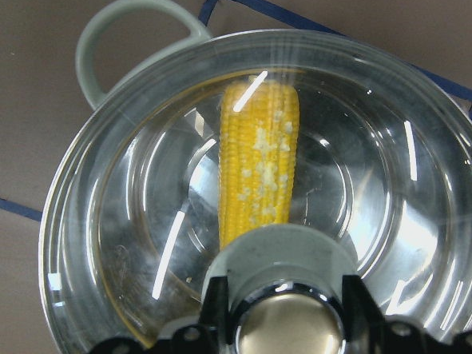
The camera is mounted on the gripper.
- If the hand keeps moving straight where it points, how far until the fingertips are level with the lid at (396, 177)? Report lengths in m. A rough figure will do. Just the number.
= 0.11
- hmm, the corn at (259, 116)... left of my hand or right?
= left
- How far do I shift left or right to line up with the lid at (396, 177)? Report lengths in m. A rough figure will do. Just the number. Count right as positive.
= 0.09
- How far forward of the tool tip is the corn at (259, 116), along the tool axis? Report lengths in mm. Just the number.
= 67
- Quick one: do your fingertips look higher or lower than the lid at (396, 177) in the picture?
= lower
